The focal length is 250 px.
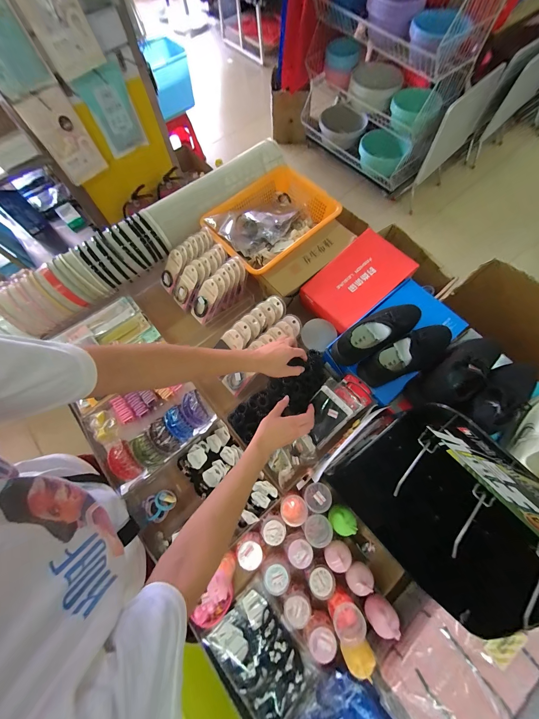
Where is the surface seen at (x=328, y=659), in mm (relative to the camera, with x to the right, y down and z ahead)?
(115, 587, 493)

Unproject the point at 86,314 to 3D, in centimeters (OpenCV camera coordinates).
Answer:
(-58.4, -14.5, 80.6)

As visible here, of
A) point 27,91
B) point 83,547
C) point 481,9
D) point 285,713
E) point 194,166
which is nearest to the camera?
point 83,547

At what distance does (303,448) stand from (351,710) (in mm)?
451

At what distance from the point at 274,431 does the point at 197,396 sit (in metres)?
0.272

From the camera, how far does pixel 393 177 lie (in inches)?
85.11

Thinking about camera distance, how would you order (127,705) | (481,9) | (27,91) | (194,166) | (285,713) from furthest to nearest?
(194,166) → (481,9) → (27,91) → (285,713) → (127,705)

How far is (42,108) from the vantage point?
111.0 centimetres

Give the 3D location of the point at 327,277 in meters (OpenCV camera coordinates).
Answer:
(0.170, -0.240, 0.738)

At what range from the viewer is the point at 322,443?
660 millimetres

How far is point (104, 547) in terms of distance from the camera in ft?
1.004

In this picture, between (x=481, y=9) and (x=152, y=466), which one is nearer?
(x=152, y=466)

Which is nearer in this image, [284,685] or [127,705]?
[127,705]

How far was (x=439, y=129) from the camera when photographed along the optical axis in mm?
1650

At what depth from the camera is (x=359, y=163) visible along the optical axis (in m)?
2.273

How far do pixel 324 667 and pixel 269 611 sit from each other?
0.139 metres

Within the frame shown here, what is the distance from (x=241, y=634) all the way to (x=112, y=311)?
90.1 cm

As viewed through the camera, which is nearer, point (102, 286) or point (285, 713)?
point (285, 713)

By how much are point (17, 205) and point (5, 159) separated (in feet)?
2.614

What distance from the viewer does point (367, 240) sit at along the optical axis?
2.419 ft

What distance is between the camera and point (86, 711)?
176mm

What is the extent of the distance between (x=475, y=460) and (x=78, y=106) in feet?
6.582

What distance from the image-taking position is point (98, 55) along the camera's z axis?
120.4cm
